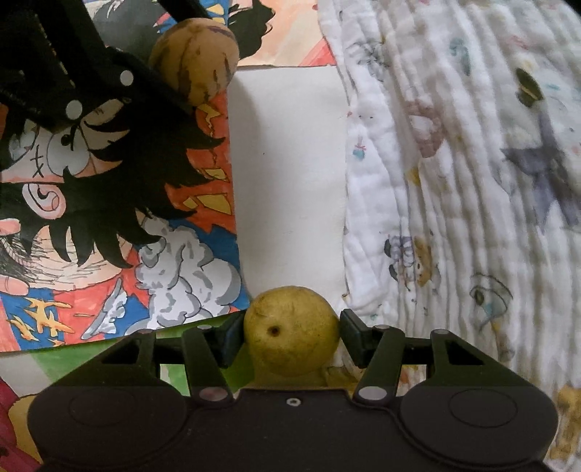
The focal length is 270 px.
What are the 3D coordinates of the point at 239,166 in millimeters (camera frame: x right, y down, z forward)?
(-34, -52, 160)

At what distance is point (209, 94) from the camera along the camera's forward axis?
4.58 inches

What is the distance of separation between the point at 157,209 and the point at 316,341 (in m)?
0.11

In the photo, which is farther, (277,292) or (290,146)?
(290,146)

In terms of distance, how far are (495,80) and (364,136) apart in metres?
0.10

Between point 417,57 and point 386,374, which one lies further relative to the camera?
point 417,57

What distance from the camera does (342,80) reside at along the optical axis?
6.82 inches

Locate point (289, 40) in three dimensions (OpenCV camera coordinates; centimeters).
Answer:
(-0.4, -15.3, 15.6)

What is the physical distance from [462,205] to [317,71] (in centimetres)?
13.8

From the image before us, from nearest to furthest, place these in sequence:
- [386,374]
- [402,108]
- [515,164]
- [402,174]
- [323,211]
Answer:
[386,374] → [515,164] → [402,108] → [402,174] → [323,211]

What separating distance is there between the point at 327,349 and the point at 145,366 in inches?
3.50

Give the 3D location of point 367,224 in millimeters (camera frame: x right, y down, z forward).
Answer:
(53, -18, 189)

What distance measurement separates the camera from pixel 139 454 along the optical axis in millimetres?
33

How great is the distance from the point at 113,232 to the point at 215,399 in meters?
0.12

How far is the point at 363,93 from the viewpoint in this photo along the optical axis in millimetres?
166

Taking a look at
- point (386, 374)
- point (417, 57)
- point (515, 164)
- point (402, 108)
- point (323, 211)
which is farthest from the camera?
point (323, 211)

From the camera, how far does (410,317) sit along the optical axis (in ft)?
0.59

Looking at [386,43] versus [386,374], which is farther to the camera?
[386,43]

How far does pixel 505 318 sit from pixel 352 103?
6.71 inches

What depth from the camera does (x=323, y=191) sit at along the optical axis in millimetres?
186

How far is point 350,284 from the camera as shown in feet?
0.65

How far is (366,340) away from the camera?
10.3 centimetres

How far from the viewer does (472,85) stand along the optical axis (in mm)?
94
